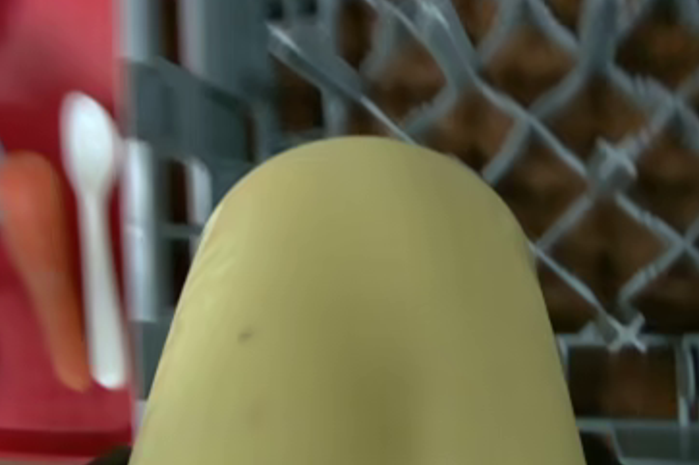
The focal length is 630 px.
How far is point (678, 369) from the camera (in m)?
0.250
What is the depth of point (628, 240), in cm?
26.0
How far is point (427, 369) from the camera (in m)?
0.077
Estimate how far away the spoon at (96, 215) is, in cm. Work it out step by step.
True size ≈ 15.7 cm
Opposite edges: (88, 98), (109, 388)
Size in pixels = √((109 − 88)² + (388 − 98)²) = 291 px
Depth = focal length × true size ÷ size in pixels = 630 × 15.7 ÷ 291 = 34.0 cm
